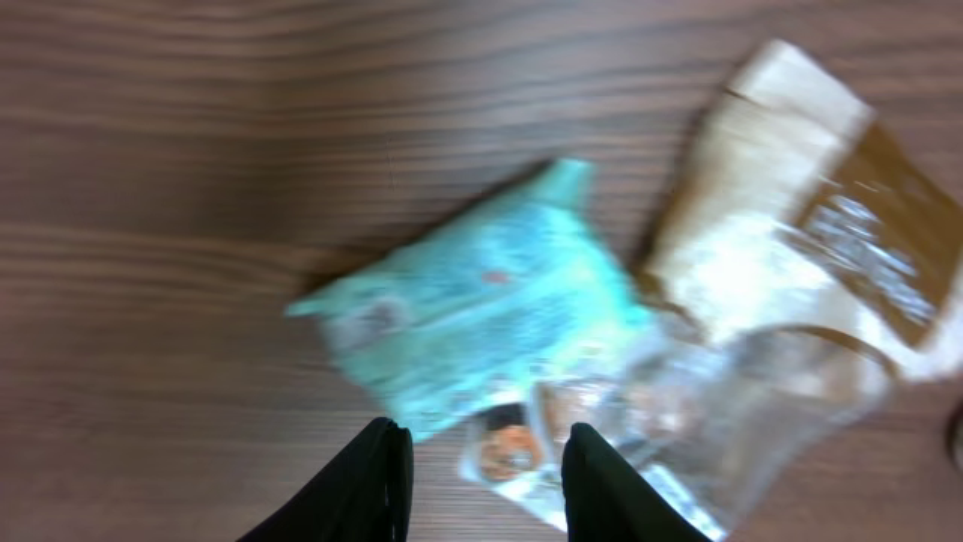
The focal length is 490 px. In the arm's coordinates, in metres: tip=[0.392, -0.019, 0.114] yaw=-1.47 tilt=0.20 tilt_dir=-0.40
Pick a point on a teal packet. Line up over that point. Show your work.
Teal packet: at (497, 307)
Going straight down, the gripper lands at: (456, 289)
Offset right in the picture ≈ 0.016 m
Offset up in the picture ≈ -0.008 m
Picture right, in the arm's axes = (cos(yaw), sin(yaw)) = (cos(-1.47), sin(-1.47)) = (0.101, -0.995)
Picture up, in the arm's axes = (-sin(yaw), cos(yaw)) = (0.995, 0.101)
Move = offset right * picture right + offset up * picture up = 0.016 * (0.101, -0.995) + (-0.008) * (0.995, 0.101) = (-0.006, -0.017) m
New position = tip + move = (0.392, -0.019) + (-0.006, -0.017) = (0.386, -0.036) m
Distance to move = sqrt((-0.006)^2 + (-0.017)^2) = 0.018 m
Lined up to begin with (within 0.02 m)? 0.018 < 0.02, so yes
